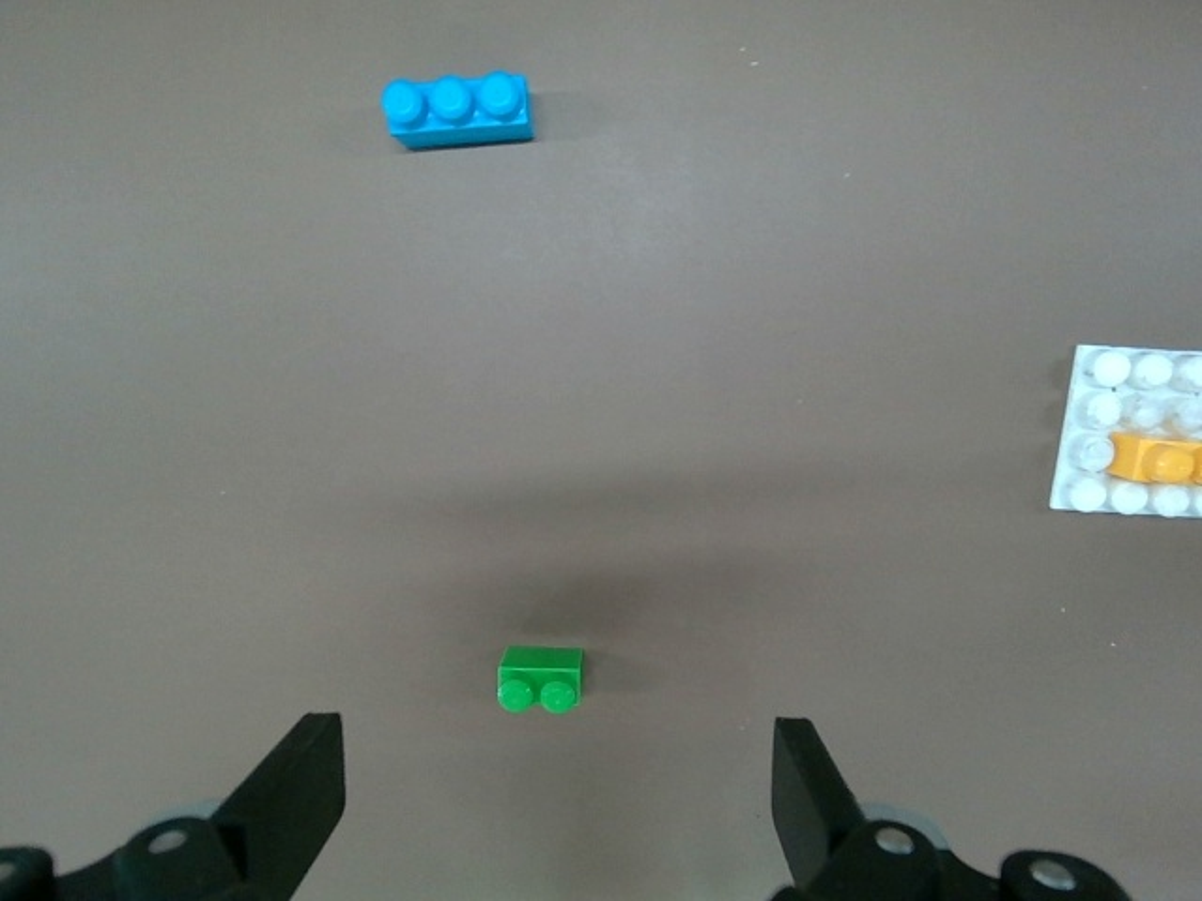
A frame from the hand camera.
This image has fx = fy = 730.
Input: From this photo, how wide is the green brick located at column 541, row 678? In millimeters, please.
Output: 64 millimeters
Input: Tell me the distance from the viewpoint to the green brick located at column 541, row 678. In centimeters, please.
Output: 55.2 centimeters
